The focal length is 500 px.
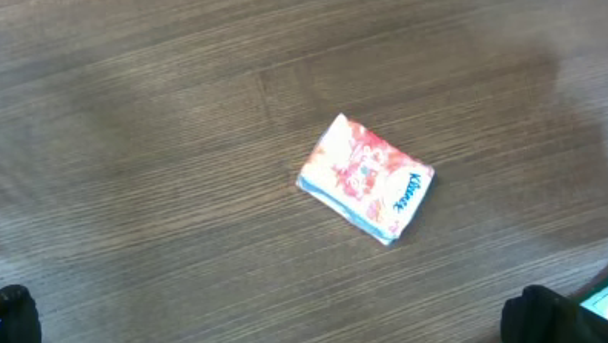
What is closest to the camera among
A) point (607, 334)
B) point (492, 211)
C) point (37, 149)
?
point (607, 334)

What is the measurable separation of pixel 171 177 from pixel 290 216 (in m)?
0.084

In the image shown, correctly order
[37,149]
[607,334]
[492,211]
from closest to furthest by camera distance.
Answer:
1. [607,334]
2. [37,149]
3. [492,211]

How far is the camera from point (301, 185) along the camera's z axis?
33.1 centimetres

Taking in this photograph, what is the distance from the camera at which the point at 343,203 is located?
1.033 feet

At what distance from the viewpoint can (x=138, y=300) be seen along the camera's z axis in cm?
30.7

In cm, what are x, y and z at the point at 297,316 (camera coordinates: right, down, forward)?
(-0.5, 8.9, 31.6)

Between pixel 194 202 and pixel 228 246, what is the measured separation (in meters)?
0.037

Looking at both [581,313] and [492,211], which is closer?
[581,313]

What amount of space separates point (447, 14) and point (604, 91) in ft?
0.435

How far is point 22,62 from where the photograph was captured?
1.123 ft

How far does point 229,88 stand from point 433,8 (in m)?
0.176

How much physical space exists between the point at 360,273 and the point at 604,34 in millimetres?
282

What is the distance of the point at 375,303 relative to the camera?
0.324 metres

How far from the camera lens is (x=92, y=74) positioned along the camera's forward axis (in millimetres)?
346

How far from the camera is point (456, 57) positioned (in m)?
0.383

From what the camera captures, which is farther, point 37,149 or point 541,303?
point 37,149

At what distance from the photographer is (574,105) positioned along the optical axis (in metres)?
0.382

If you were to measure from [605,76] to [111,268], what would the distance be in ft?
1.277

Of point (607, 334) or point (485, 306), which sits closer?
point (607, 334)

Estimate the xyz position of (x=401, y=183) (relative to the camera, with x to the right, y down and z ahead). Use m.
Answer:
(0.061, 0.007, 0.321)

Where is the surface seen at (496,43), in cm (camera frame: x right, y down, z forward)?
(15.0, -10.0, 39.1)

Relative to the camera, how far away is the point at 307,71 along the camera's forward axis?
0.365 metres
